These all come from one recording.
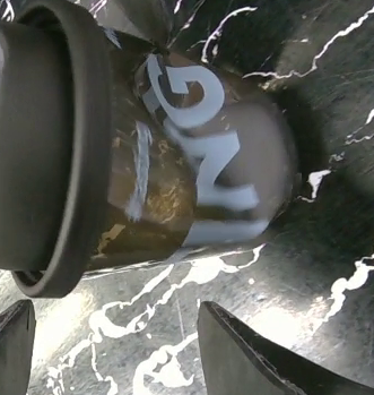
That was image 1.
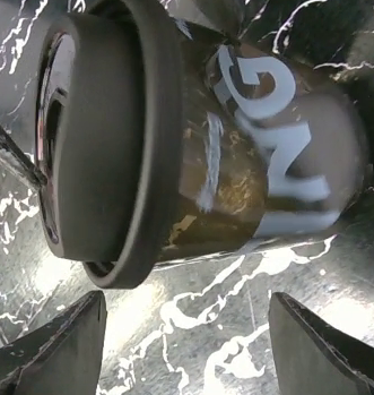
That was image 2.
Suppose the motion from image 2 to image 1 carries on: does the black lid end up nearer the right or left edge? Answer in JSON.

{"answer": "left"}

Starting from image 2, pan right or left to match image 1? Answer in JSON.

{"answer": "right"}

